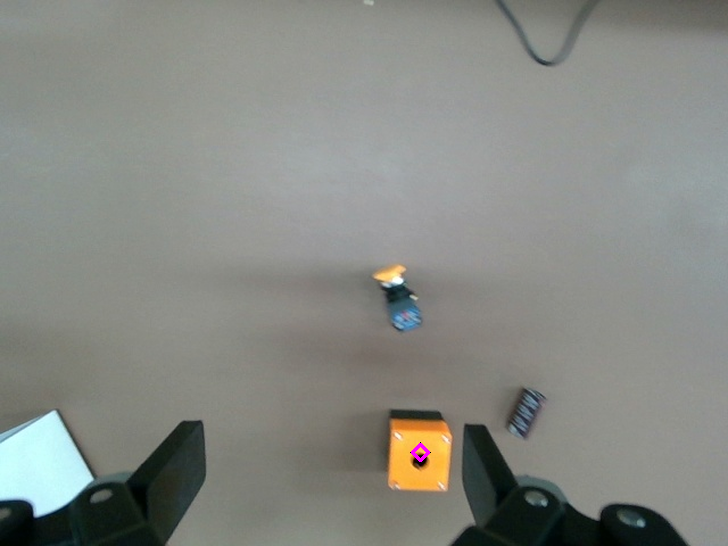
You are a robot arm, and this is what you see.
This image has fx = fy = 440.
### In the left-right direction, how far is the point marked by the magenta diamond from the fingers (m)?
About 0.081m to the right, I think.

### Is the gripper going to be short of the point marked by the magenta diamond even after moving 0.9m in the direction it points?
No.

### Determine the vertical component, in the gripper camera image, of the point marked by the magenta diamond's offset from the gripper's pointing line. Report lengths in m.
The point marked by the magenta diamond is 0.204m down.

